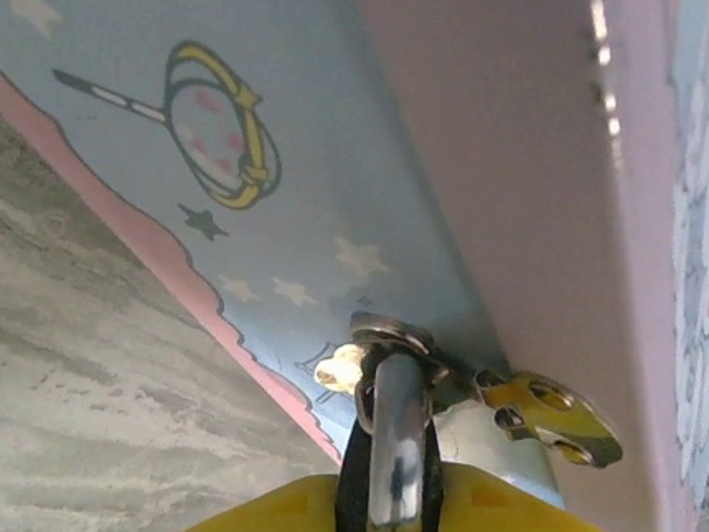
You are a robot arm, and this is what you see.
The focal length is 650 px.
Out of the spot at (x=137, y=516) and the padlock at (x=393, y=453), which one is the farther away?
Answer: spot at (x=137, y=516)
Out of the spot at (x=352, y=486) and the spot at (x=413, y=94), which one is the farther away?
Answer: spot at (x=352, y=486)
Out of the spot at (x=89, y=424) and the spot at (x=601, y=333), which one is the farther away?
Answer: spot at (x=89, y=424)
